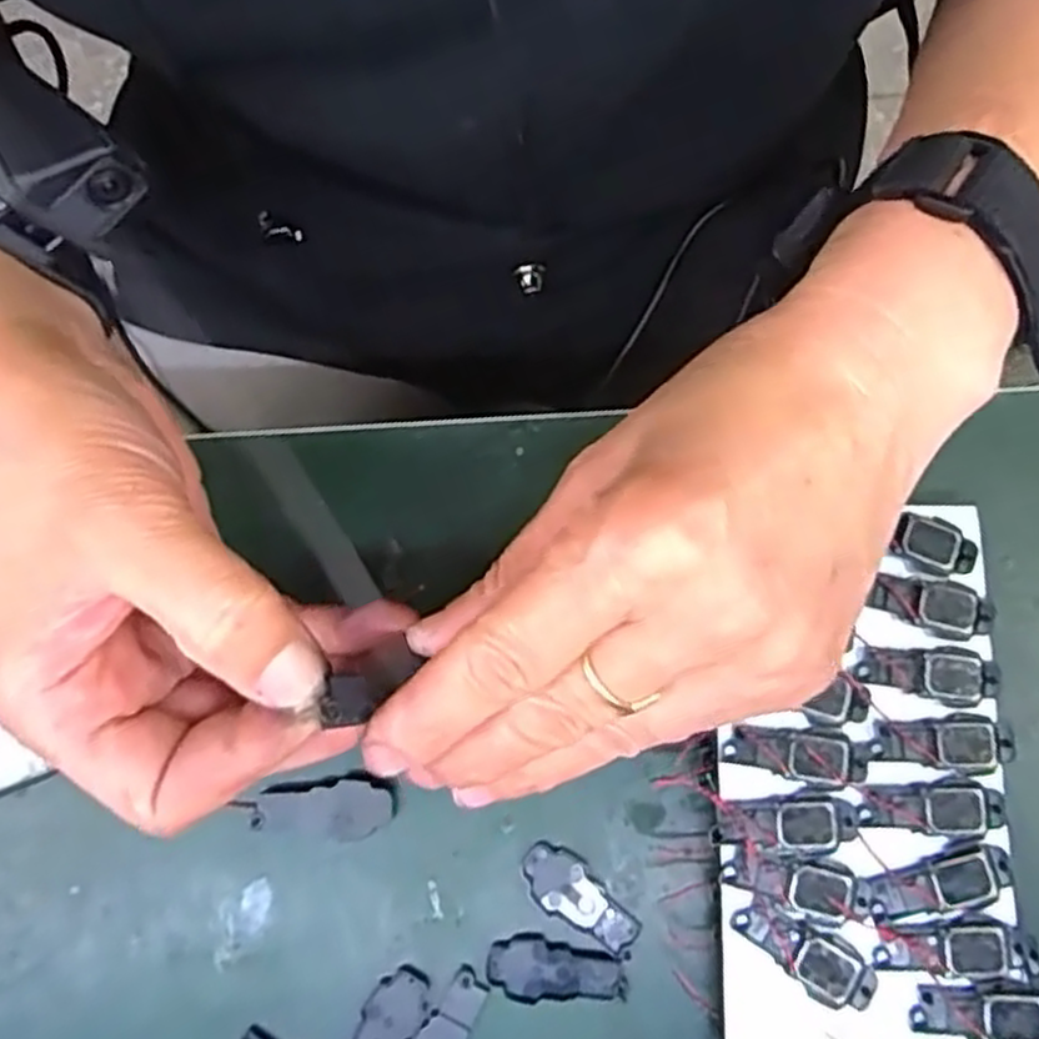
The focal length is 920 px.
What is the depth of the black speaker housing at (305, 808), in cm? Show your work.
Endpoints: (234, 809), (395, 787)
Actual span ≈ 4.8 cm
Span in the image = √((395 − 234)² + (809 − 787)²) = 162 px
Distance = focal length × actual span ÷ span in the image = 920 × 4.8 ÷ 162 = 27.3 cm
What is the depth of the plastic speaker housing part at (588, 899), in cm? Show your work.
Endpoints: (526, 853), (633, 943)
Actual span ≈ 4.1 cm
Span in the image = √((633 − 526)² + (943 − 853)²) = 140 px
Distance = focal length × actual span ÷ span in the image = 920 × 4.1 ÷ 140 = 26.9 cm
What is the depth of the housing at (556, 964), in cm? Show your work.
Endpoints: (486, 970), (623, 970)
Actual span ≈ 3.9 cm
Span in the image = 623 − 486 = 137 px
Distance = focal length × actual span ÷ span in the image = 920 × 3.9 ÷ 137 = 26.2 cm
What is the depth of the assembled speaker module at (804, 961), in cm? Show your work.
Endpoints: (749, 905), (866, 1008)
Actual span ≈ 4.2 cm
Span in the image = √((866 − 749)² + (1008 − 905)²) = 156 px
Distance = focal length × actual span ÷ span in the image = 920 × 4.2 ÷ 156 = 24.8 cm
